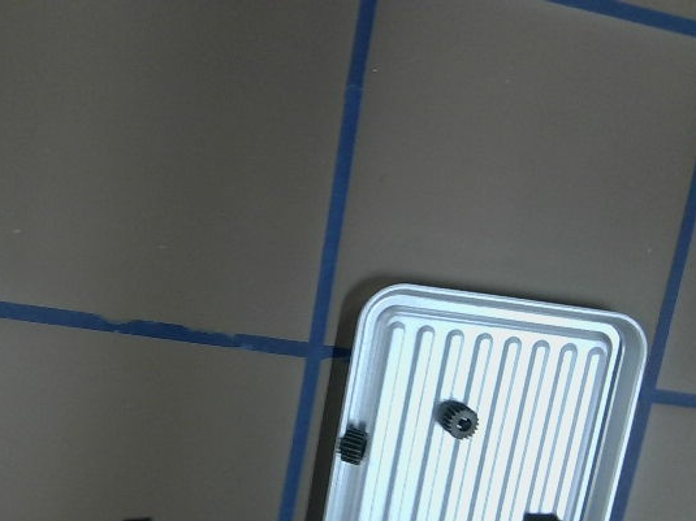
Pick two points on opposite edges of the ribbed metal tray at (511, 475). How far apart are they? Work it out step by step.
Actual size: about 18.0 cm
Endpoints: (366, 452), (615, 493)
Apparent size = sqrt((615 - 366)^2 + (493 - 452)^2) = 252 px
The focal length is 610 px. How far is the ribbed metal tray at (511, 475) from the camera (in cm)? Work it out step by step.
Depth = focal length * actual size / apparent size = 610 * 18.0 / 252 = 43.6 cm
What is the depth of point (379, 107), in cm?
36.9
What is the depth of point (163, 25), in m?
0.348
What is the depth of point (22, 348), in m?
0.366
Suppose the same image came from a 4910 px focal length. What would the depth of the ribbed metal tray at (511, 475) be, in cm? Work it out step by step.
Depth = focal length * actual size / apparent size = 4910 * 18.0 / 252 = 350.7 cm
